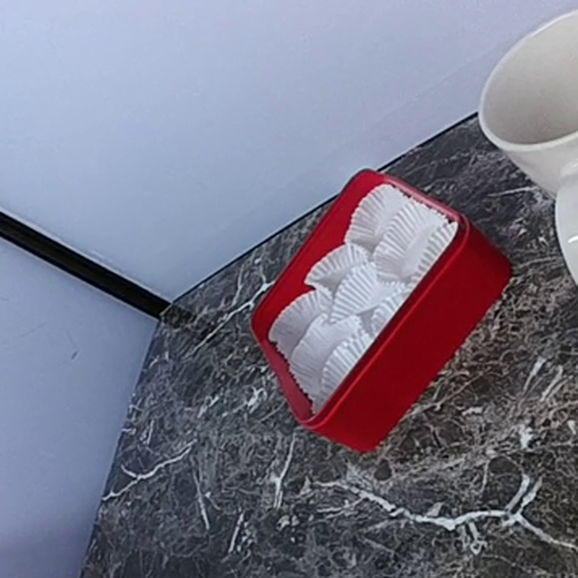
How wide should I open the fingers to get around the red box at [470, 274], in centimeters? 19.1 centimeters
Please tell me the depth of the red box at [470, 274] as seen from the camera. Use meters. 0.352 meters
